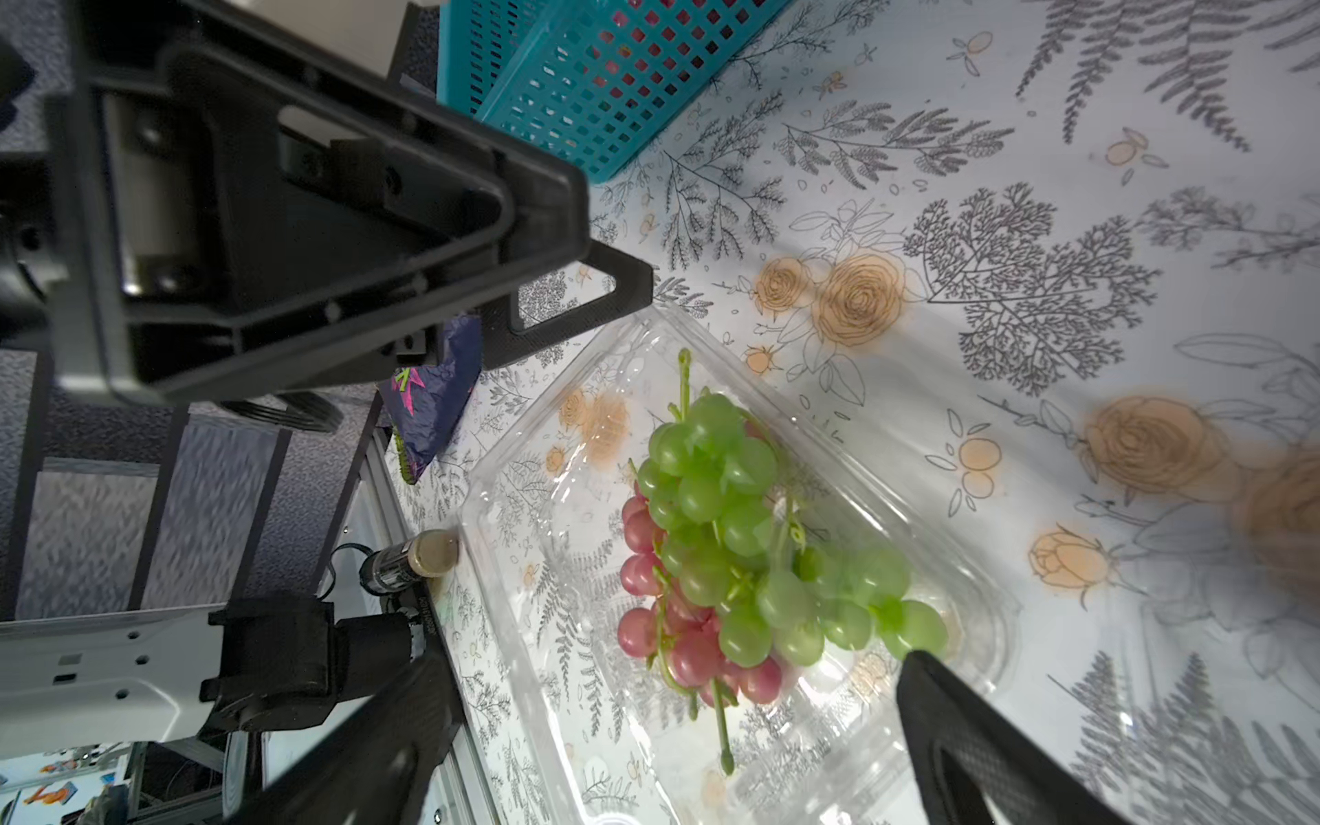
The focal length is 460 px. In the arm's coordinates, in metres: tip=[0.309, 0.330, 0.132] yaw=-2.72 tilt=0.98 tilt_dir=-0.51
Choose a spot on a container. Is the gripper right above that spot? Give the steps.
Container: pixel (818, 746)
Spot straight below the gripper: (836, 630)
Offset right in the picture ≈ -0.027 m
Offset up in the picture ≈ -0.047 m
Picture right, in the arm's axes = (cos(yaw), sin(yaw)) = (cos(-2.72), sin(-2.72)) = (-0.912, -0.409)
Picture up, in the arm's axes = (-sin(yaw), cos(yaw)) = (0.409, -0.912)
Move = offset right · picture right + offset up · picture up = -0.027 · (-0.912, -0.409) + (-0.047) · (0.409, -0.912) = (0.005, 0.054) m
Target = tip + move = (0.309, 0.330) + (0.005, 0.054) = (0.314, 0.384) m
Distance to move = √(0.005² + 0.054²) = 0.054 m
Lined up (within 0.02 m)? 0.054 ≥ 0.02, so no
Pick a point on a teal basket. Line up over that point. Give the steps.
Teal basket: pixel (579, 75)
Spot straight below the gripper: (836, 630)
Offset right in the picture ≈ -0.103 m
Offset up in the picture ≈ 0.260 m
Picture right, in the arm's axes = (cos(yaw), sin(yaw)) = (cos(-2.72), sin(-2.72)) = (-0.912, -0.409)
Picture up, in the arm's axes = (-sin(yaw), cos(yaw)) = (0.409, -0.912)
Move = offset right · picture right + offset up · picture up = -0.103 · (-0.912, -0.409) + 0.260 · (0.409, -0.912) = (0.200, -0.195) m
Target = tip + move = (0.309, 0.330) + (0.200, -0.195) = (0.509, 0.135) m
Distance to move = √(0.200² + (-0.195)²) = 0.279 m
Lined up before the move (within 0.02 m)? 0.279 ≥ 0.02, so no
